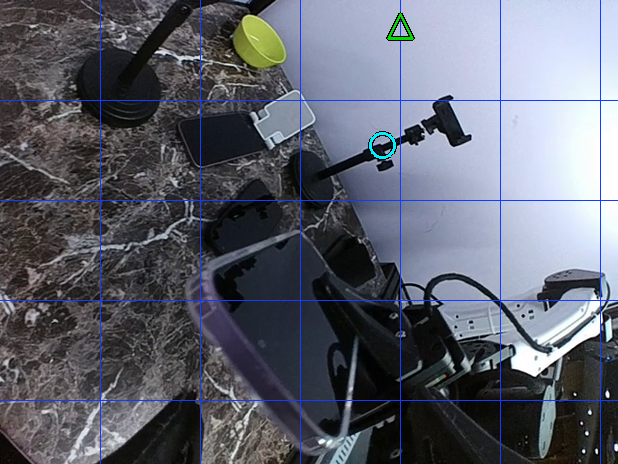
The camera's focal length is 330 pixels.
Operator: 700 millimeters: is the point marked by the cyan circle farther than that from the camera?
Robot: no
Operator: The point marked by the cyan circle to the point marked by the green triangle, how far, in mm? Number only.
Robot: 296
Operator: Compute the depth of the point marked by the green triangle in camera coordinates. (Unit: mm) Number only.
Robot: 575
